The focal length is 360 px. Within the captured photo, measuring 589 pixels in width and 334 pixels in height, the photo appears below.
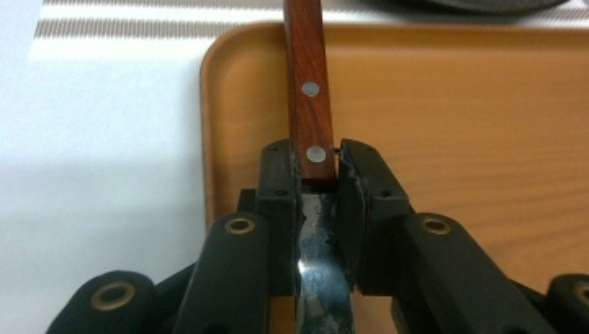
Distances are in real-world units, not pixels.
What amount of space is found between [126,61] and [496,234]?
174 millimetres

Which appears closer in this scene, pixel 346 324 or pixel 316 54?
pixel 346 324

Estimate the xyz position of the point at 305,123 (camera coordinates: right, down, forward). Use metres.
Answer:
(0.003, -0.013, 0.107)

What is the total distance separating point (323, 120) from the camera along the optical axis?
109 millimetres

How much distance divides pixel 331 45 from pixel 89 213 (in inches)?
5.10

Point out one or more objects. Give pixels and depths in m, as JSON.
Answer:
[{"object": "wooden tray", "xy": [468, 126], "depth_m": 0.169}, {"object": "knife", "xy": [308, 85], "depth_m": 0.118}]

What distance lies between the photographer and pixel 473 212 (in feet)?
0.486

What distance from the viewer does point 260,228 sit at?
7.3 centimetres

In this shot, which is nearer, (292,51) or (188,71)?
(292,51)

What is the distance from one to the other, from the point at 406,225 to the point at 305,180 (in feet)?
0.103

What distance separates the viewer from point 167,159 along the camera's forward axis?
5.42 inches

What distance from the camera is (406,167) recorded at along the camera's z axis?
15.2 cm

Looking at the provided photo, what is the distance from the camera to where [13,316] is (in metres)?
0.106

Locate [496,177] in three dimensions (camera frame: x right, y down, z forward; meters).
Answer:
(0.089, 0.005, 0.159)

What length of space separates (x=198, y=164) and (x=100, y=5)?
10.3cm

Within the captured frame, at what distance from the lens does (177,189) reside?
13.3 centimetres

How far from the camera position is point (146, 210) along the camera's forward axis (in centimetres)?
12.8

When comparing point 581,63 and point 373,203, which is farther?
point 581,63
